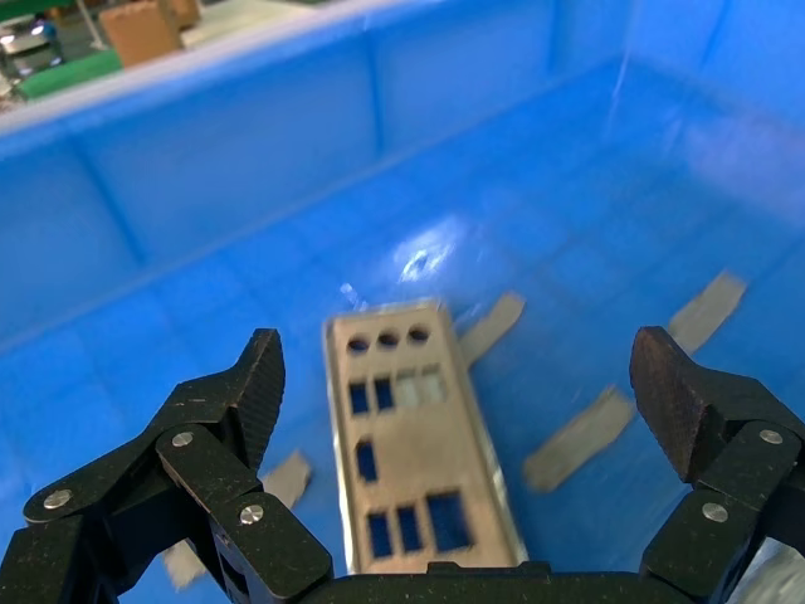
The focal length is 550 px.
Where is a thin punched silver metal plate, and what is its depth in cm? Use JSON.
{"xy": [421, 485], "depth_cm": 17.6}
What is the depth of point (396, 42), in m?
0.273
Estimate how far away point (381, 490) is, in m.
0.176
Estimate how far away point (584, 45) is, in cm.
35.1
